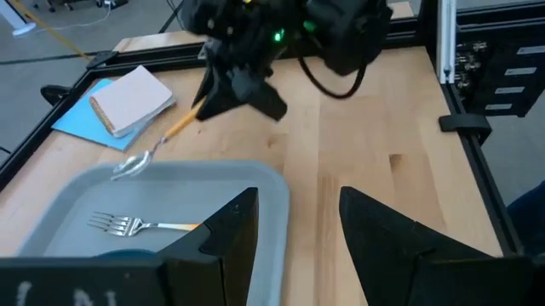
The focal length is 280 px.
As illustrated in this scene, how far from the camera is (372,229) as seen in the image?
7.8 cm

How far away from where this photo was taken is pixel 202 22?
0.244 m

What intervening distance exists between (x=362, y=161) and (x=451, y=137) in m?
0.124

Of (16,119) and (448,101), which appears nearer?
(448,101)

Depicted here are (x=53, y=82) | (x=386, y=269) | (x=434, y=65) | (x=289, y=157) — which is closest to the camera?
(x=386, y=269)

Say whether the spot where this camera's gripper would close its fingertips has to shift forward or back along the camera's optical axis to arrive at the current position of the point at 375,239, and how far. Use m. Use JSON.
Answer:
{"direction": "back", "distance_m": 0.033}

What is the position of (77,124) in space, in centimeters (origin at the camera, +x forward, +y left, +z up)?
(53.7, 38.8, 6.2)

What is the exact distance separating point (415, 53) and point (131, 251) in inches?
21.35

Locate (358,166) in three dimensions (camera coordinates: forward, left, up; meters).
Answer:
(0.367, -0.112, -0.014)

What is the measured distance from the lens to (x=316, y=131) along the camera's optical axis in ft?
1.375

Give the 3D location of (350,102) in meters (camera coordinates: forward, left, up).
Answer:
(0.443, -0.122, 0.086)

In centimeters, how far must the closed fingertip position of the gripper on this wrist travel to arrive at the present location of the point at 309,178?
26.2

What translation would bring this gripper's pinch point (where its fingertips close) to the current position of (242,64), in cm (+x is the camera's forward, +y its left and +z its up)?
(17.5, 4.4, 11.4)

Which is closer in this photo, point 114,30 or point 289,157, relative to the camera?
point 289,157

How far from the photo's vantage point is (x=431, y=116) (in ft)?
1.297

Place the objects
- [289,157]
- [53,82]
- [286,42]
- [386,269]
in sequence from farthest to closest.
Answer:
[53,82]
[289,157]
[286,42]
[386,269]

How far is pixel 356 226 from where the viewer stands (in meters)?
0.089

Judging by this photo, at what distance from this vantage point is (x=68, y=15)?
3.618 metres

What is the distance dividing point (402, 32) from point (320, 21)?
13.95 inches

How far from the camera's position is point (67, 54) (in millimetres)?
2855

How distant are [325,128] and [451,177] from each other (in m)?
0.176

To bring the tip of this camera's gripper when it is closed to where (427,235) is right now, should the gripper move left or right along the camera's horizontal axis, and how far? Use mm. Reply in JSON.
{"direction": "right", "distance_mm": 27}

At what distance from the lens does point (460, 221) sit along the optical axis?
298mm

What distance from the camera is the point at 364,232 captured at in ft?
0.272

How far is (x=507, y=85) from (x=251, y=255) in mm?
647

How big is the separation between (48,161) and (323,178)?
0.492m

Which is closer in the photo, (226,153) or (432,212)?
(432,212)
